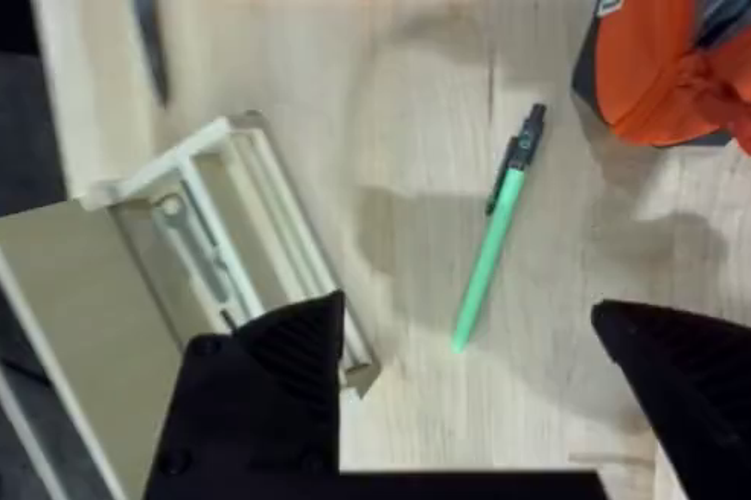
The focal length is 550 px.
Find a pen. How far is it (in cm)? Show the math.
Pixel: (497, 229)
Opposite edges: (452, 348), (536, 104)
Size in the image = sqrt((536 - 452)**2 + (348 - 104)**2) = 258 px
Real size ~ 14.6 cm
Distance from the camera = focal length * real size / size in the image = 550 * 14.6 / 258 = 31.1 cm
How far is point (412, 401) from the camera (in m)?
0.36
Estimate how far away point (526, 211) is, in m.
0.31
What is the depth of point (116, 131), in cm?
40.0
